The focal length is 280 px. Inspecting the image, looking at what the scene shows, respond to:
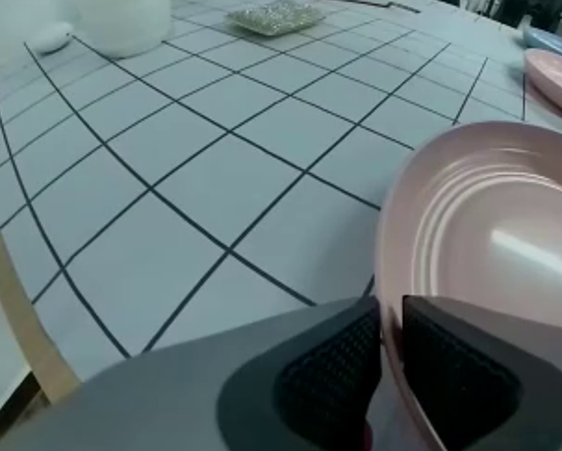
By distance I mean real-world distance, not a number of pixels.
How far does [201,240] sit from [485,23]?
30.59 inches

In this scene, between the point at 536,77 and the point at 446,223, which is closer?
the point at 446,223

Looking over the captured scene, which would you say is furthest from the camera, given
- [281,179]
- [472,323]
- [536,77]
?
[536,77]

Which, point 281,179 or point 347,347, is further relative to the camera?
point 281,179

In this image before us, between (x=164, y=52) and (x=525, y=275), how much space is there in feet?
1.26

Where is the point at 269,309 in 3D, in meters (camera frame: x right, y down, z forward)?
(-0.006, 0.036, 0.129)

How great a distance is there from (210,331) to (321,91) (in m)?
0.20

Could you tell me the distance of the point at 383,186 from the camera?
16.1cm

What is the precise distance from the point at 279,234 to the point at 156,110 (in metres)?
0.15

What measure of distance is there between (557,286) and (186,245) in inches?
8.03

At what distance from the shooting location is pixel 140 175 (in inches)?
7.07

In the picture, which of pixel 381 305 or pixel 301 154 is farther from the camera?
pixel 301 154

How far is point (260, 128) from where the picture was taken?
20.0 centimetres

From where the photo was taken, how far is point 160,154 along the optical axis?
0.19 metres

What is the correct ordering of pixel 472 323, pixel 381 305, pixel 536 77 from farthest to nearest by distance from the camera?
pixel 536 77
pixel 381 305
pixel 472 323

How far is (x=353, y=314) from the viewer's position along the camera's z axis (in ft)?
0.33

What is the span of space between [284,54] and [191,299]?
0.26 m

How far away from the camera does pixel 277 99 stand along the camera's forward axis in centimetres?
22.1

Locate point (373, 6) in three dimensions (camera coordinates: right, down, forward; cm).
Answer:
(15.3, -43.2, 42.8)

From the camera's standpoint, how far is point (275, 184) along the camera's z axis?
0.554 feet

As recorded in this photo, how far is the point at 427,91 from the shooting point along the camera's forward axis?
0.23m

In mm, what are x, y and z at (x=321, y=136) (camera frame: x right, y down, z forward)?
(26, -62, 192)

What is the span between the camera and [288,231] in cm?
15.1
